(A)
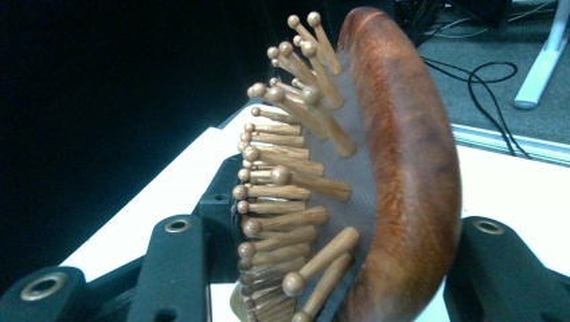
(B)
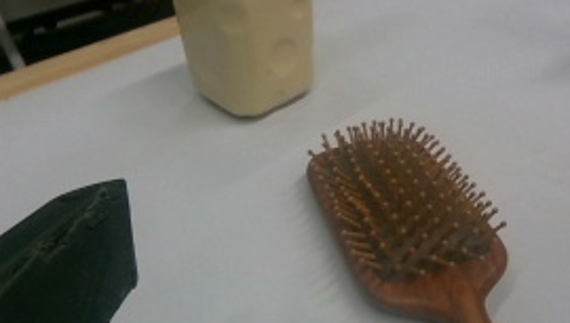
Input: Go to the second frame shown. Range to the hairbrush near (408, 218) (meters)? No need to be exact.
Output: 0.24
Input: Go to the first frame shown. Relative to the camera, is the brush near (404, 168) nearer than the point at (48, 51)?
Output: Yes
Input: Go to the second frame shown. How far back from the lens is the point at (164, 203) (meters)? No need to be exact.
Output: 0.30
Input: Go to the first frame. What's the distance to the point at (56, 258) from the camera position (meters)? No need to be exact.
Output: 0.95
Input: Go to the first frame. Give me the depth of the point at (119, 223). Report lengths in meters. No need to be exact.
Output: 0.41
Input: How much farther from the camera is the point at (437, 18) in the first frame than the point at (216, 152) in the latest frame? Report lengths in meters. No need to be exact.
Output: 1.32
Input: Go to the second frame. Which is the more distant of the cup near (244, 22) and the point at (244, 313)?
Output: cup near (244, 22)
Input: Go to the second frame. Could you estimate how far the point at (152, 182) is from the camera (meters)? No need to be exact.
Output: 0.32
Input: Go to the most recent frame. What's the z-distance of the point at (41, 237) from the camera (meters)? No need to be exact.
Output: 0.07
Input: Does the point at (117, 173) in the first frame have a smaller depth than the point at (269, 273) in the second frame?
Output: No
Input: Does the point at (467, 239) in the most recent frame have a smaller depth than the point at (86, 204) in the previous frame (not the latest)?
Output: Yes
